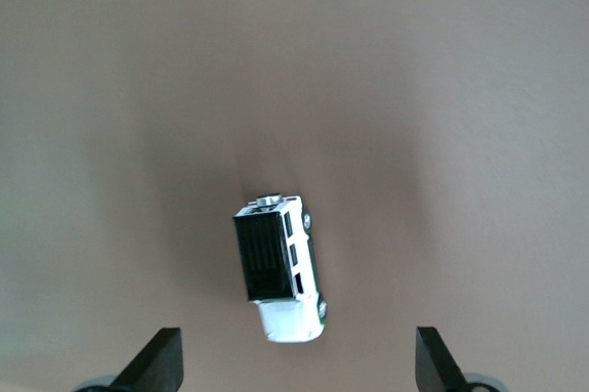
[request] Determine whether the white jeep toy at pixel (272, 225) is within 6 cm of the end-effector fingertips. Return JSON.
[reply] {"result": false}
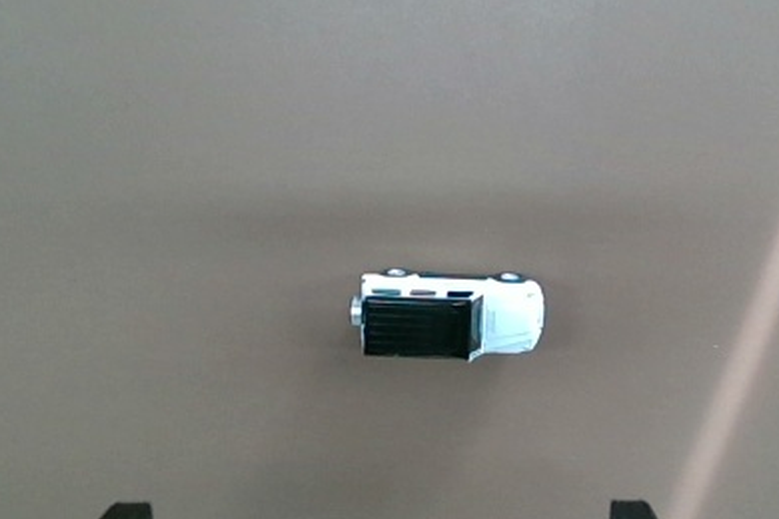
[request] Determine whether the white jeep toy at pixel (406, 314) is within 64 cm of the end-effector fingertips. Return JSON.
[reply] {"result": true}
